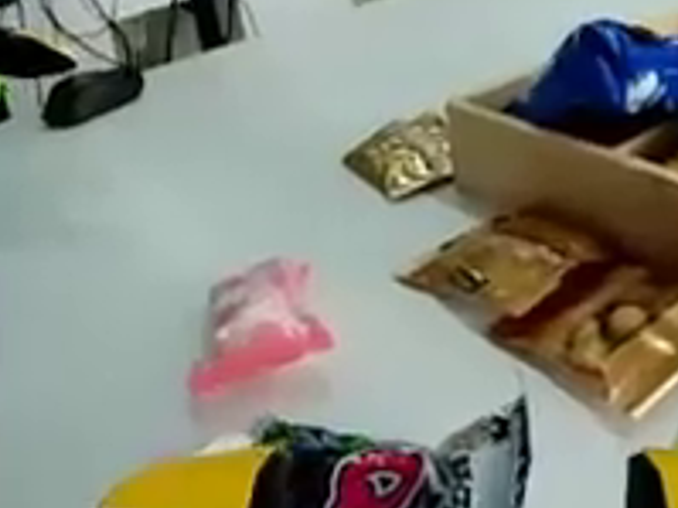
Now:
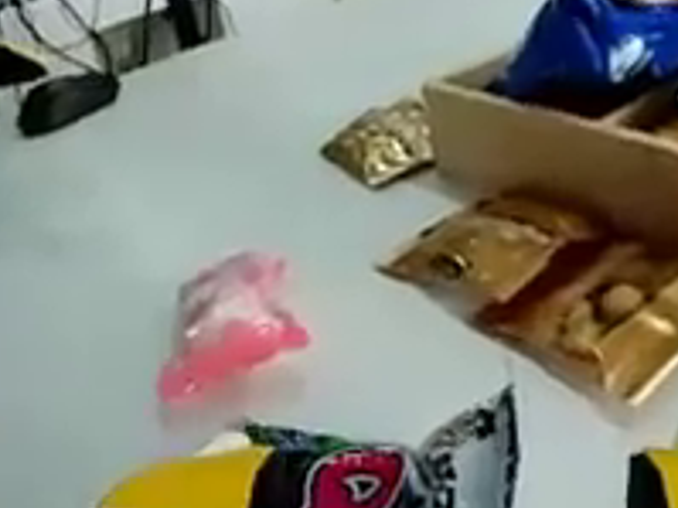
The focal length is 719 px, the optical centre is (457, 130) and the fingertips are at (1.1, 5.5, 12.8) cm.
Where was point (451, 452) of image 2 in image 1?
[468, 455]
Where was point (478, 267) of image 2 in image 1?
[494, 283]
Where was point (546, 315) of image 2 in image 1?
[556, 331]
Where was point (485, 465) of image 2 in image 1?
[499, 467]
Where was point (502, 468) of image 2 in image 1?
[514, 470]
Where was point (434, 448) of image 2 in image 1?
[452, 450]
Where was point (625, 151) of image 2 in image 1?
[636, 181]
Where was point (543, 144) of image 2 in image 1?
[558, 168]
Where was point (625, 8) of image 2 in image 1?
[643, 43]
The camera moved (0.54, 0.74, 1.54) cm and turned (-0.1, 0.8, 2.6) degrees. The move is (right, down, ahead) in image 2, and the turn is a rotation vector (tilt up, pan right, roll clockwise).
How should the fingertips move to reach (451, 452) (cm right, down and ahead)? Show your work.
In image 1: (468, 455)
Lens distortion: too large to triangulate
Depth by eye ≈ 14.8 cm
Right of the camera ≈ -0.1 cm
Down from the camera ≈ 7.2 cm
From the fingertips = (right, down, depth) - fingertips = (-0.1, 7.2, 14.8) - (1.1, 5.5, 12.8) = (-1.2, 1.7, 2.0) cm
If I closed now, would that point be between the fingertips? no
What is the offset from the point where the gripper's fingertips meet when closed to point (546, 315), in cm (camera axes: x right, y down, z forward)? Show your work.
In image 1: (556, 331)
Lens distortion: too large to triangulate
Depth by eye ≈ 21.7 cm
Right of the camera ≈ 2.8 cm
Down from the camera ≈ 5.8 cm
From the fingertips = (right, down, depth) - fingertips = (2.8, 5.8, 21.7) - (1.1, 5.5, 12.8) = (1.7, 0.3, 8.9) cm
If I closed now, would that point be between the fingertips? no
